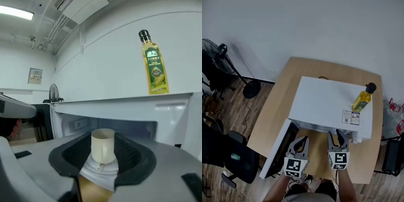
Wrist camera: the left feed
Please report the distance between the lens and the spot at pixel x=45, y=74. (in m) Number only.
2.104
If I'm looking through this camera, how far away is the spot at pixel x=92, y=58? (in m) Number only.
1.074
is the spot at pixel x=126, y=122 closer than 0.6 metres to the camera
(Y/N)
Y
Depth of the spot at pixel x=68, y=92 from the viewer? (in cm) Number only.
156.5
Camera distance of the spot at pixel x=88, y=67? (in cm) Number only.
112.6
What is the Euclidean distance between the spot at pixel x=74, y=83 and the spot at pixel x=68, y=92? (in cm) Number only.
31.6
